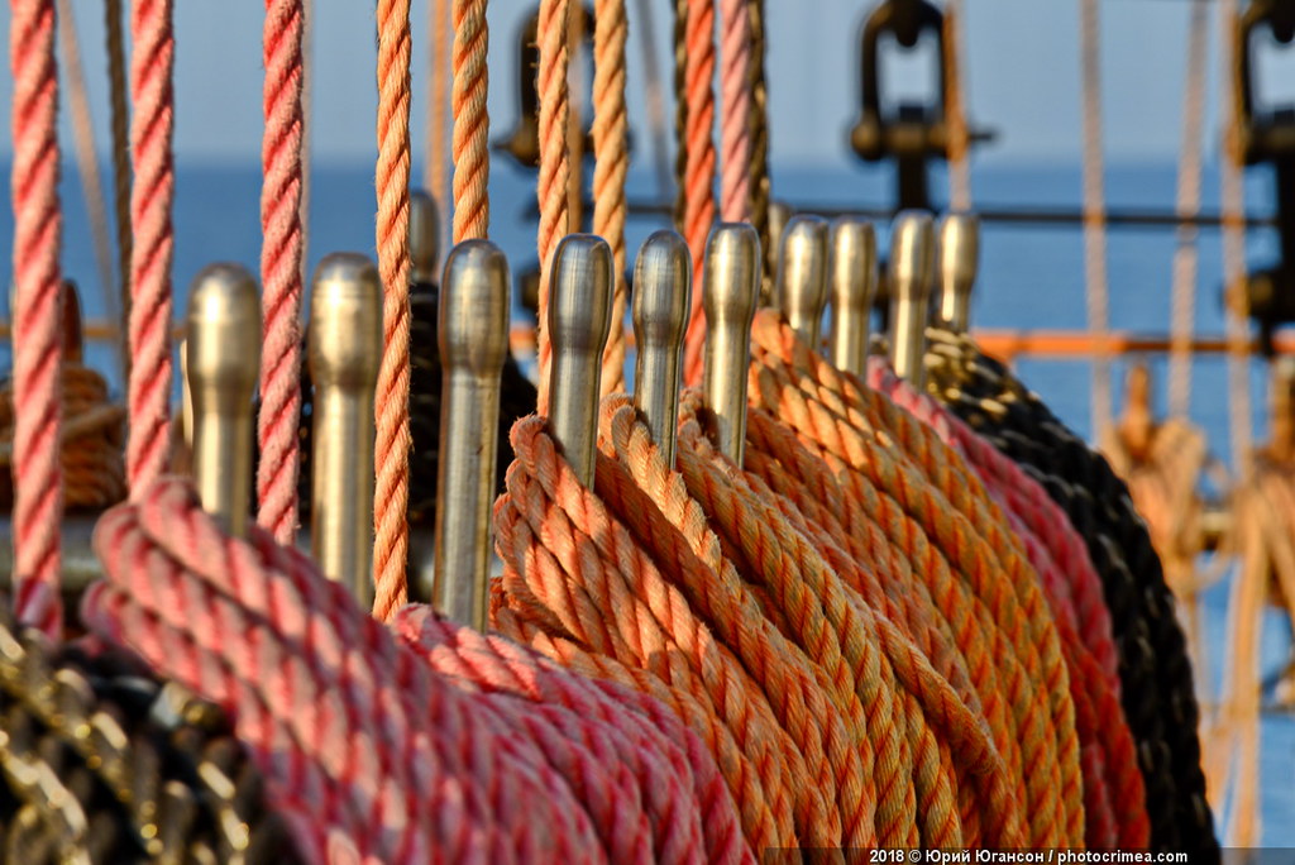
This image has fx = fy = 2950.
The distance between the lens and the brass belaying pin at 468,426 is 1476 millimeters.
